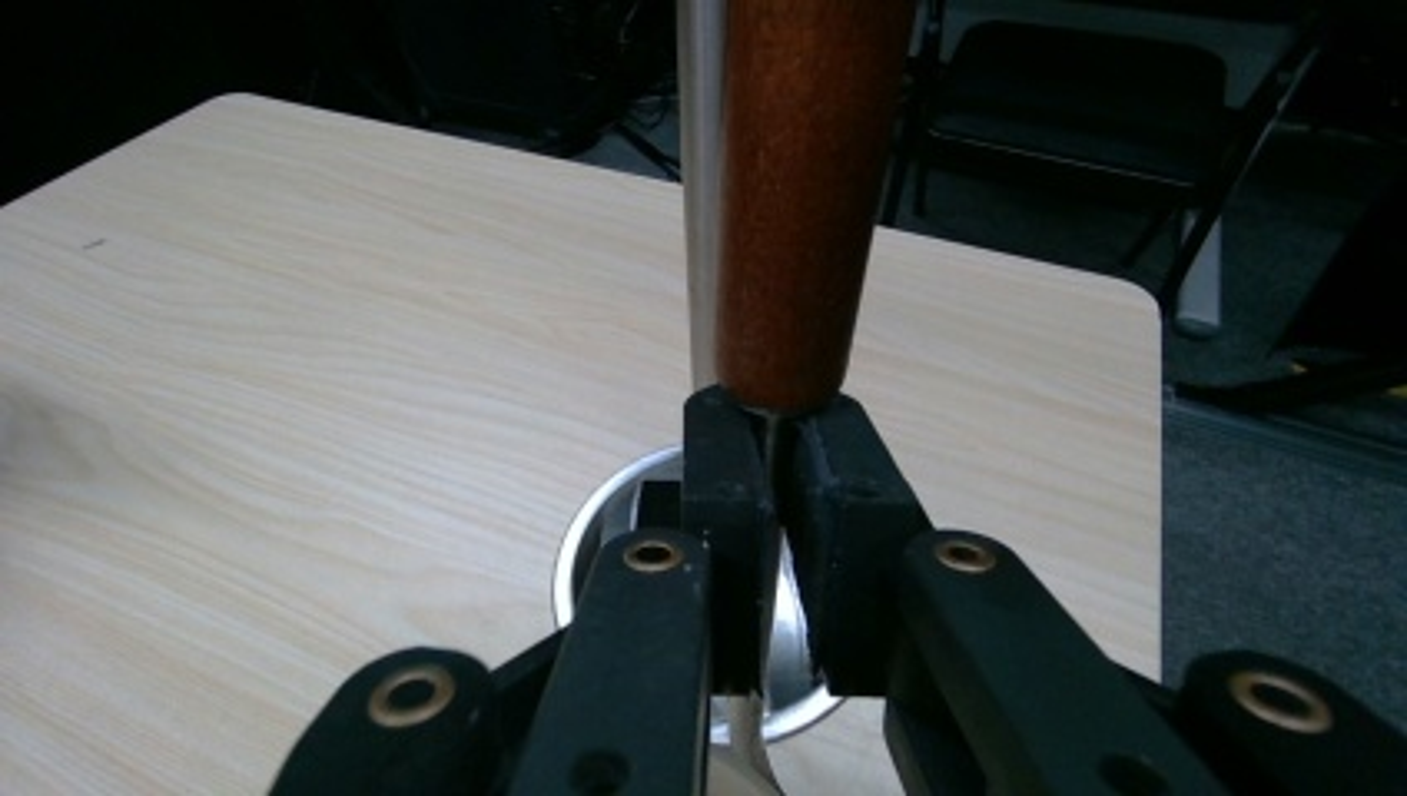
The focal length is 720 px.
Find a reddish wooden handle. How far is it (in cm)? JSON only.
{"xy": [814, 61], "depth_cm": 6.9}
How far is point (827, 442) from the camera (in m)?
0.087
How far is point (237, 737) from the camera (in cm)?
28.0
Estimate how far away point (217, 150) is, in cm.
59.2
